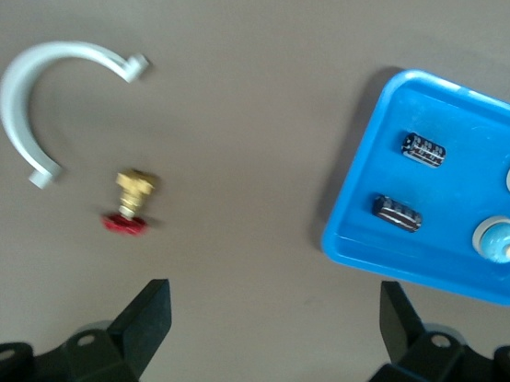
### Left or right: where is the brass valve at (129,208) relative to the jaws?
Left.

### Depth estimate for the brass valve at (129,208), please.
17.0 in.

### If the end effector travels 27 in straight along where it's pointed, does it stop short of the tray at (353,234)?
No.

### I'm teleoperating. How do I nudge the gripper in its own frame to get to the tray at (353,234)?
Right 3.4 in; down 2.4 in; forward 12.7 in.

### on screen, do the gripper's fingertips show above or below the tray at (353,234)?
Below.

